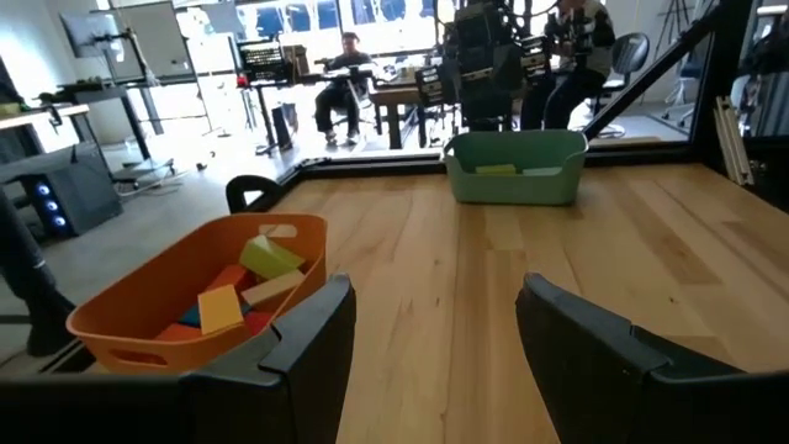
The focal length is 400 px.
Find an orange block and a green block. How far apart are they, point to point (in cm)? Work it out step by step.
Orange block: pixel (244, 278), depth ≈ 39.7 cm
Green block: pixel (273, 260), depth ≈ 39.4 cm
Difference in the image plane ≈ 3.4 cm
Depth difference = 39.7 − 39.4 = 0.3 cm
Total distance = √(difference in the image plane² + depth difference²) = √(3.4² + 0.3²) = 3.4 cm
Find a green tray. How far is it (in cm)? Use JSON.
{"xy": [546, 153], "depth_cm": 54.6}
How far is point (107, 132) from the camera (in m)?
3.330
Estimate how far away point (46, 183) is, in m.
2.422
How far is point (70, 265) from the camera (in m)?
2.120
